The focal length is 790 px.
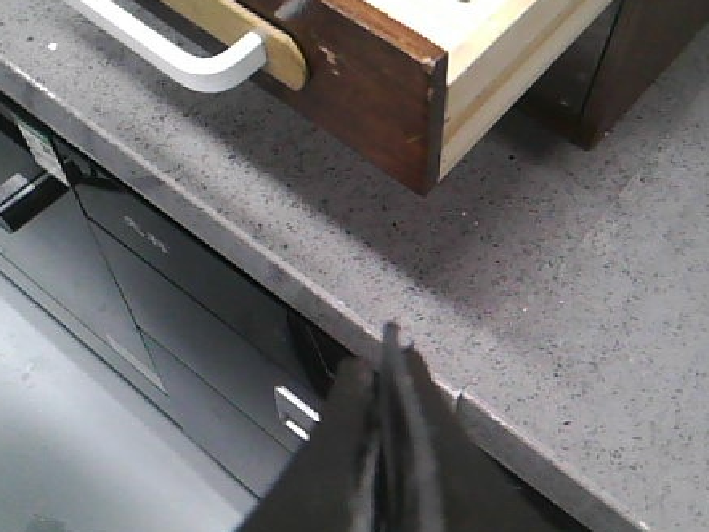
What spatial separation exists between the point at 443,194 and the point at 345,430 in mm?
355

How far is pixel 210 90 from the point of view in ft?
0.986

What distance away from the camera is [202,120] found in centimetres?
46.9

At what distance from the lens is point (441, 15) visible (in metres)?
0.351

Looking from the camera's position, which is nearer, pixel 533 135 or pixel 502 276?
pixel 502 276

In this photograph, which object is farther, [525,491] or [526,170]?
[526,170]

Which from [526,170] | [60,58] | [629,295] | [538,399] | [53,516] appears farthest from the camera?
[53,516]

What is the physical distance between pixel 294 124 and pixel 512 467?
0.741ft

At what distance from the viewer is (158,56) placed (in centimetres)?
30.0

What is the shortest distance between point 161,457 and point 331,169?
3.068 feet

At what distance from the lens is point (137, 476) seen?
1.253 meters

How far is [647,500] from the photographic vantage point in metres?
0.355

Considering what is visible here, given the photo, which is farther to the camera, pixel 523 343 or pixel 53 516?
pixel 53 516

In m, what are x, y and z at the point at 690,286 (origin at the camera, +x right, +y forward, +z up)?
(0.174, 0.411, -0.010)

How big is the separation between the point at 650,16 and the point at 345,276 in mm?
201

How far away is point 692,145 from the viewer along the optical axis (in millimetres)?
460

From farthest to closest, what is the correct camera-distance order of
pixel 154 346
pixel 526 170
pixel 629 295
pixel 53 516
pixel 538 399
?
pixel 53 516, pixel 154 346, pixel 526 170, pixel 629 295, pixel 538 399

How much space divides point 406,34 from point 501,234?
0.645 feet

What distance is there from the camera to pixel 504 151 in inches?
17.93

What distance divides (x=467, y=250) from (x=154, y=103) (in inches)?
8.29

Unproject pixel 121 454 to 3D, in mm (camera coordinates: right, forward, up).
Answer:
(-362, 1270, -290)

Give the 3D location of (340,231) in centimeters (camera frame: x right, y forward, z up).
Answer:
(-0.7, 42.9, 1.9)

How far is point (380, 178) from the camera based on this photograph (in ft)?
1.459
